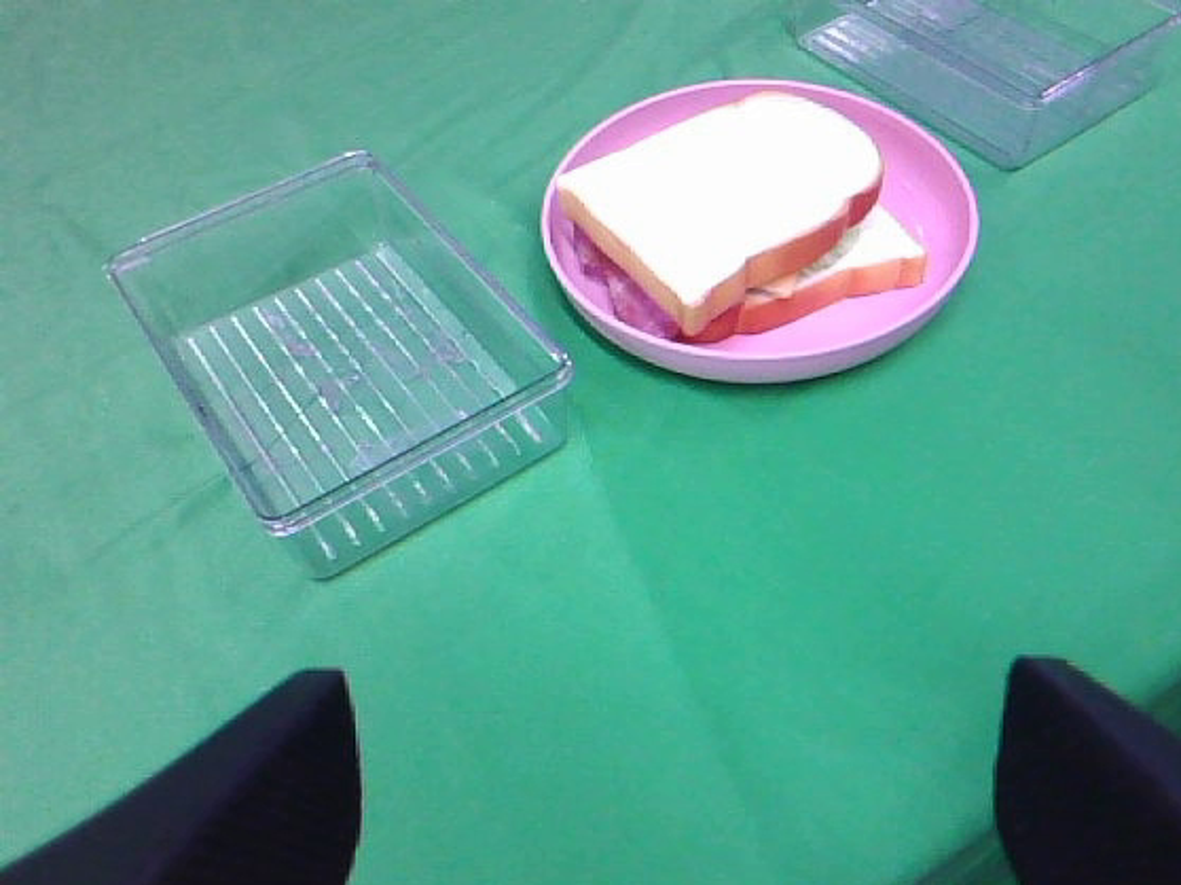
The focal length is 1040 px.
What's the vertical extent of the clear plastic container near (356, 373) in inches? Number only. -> 1.9
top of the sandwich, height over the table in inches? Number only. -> 1.9
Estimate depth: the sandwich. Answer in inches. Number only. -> 19.3
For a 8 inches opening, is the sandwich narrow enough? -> yes
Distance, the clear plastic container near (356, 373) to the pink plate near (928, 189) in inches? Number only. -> 11.7
